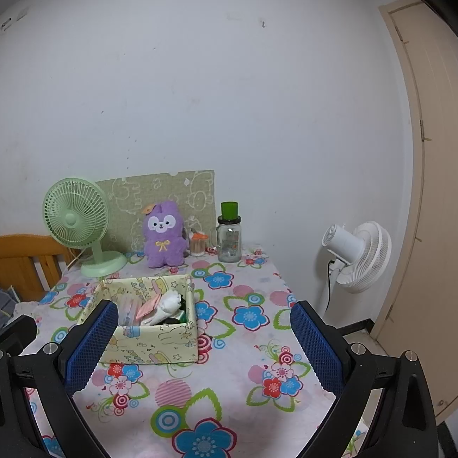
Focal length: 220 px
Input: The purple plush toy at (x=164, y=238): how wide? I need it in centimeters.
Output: 13.0 cm
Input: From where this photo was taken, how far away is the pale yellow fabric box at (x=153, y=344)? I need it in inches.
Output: 12.0 in
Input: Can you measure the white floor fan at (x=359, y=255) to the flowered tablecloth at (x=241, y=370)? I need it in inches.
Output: 24.4 in
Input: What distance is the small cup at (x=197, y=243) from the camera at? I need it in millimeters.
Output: 722 mm
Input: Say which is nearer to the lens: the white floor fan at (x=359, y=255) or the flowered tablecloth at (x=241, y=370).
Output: The flowered tablecloth
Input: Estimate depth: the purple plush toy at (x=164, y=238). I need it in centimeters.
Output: 67.0 cm
